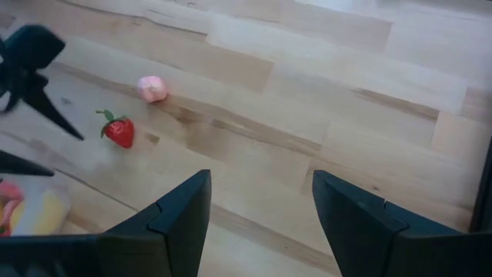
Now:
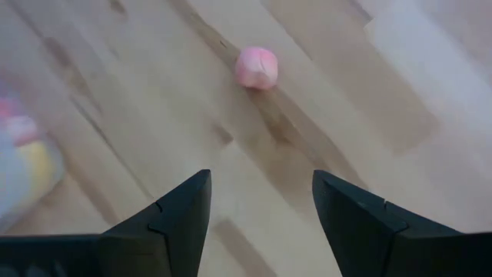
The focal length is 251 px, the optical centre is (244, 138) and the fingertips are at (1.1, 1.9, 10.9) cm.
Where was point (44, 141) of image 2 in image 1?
[52, 190]
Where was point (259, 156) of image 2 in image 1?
[179, 139]
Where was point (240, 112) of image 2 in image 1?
[156, 119]
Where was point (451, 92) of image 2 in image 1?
[272, 44]
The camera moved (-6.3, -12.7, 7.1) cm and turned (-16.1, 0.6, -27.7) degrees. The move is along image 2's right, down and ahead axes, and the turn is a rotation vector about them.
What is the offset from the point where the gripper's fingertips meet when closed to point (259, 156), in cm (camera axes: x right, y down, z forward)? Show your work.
Same point in image 1: (179, 139)
Lens distortion: small
Without the rotation = (179, 139) rotated by (16.1, -0.6, 27.7) degrees = (197, 36)
Disparity in y = 36 - 156 = -120 px
Pixels from centre = 36 - 138 = -102 px
Depth = (focal length * move down - pixels from centre * move ahead) / disparity = (251 * (-12.7) - (-102) * 7.1) / (-120) = (-3187.7 - (-724.2)) / (-120) = -2463.5 / (-120) = 20.5 cm
Right of the camera = (x - centre x) * depth / focal length = (259 - 244) * 20.5 / 251 = 1.2 cm
Down from the camera = (y - centre y) * depth / focal length = (156 - 138) * 20.5 / 251 = 1.5 cm
Offset = (right, down, depth) - fingertips = (1.2, 1.5, 20.5) - (1.1, 1.9, 10.9) = (0.1, -0.4, 9.6) cm
Between the fingers? no
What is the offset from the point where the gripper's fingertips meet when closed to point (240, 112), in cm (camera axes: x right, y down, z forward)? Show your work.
Same point in image 1: (156, 119)
Lens distortion: small
Without the rotation = (156, 119) rotated by (16.1, -0.6, 27.7) degrees = (184, 3)
Disparity in y = 3 - 112 = -109 px
Pixels from centre = 3 - 138 = -135 px
Depth = (focal length * move down - pixels from centre * move ahead) / disparity = (251 * (-12.7) - (-135) * 7.1) / (-109) = (-3187.7 - (-958.5)) / (-109) = -2229.2 / (-109) = 20.5 cm
Right of the camera = (x - centre x) * depth / focal length = (240 - 244) * 20.5 / 251 = -0.3 cm
Down from the camera = (y - centre y) * depth / focal length = (112 - 138) * 20.5 / 251 = -2.1 cm
Offset = (right, down, depth) - fingertips = (-0.3, -2.1, 20.5) - (1.1, 1.9, 10.9) = (-1.4, -4.0, 9.6) cm
Between the fingers? no
